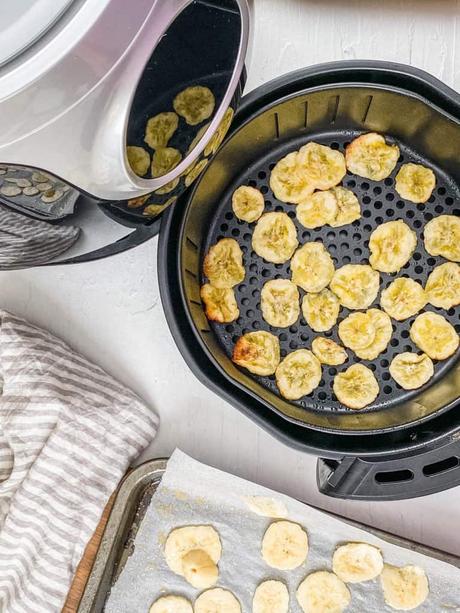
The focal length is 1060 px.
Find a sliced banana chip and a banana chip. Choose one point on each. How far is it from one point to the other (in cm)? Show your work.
Sliced banana chip: at (190, 544), depth ≈ 64.8 cm
Banana chip: at (371, 157), depth ≈ 62.7 cm
Offset across the image ≈ 25.8 cm
Depth offset = 64.8 - 62.7 = 2.1 cm
Distance = √(offset across the image² + depth offset²) = √(25.8² + 2.1²) = 25.9 cm
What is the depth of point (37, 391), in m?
0.635
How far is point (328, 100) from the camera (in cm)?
60.4
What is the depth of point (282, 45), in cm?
65.2
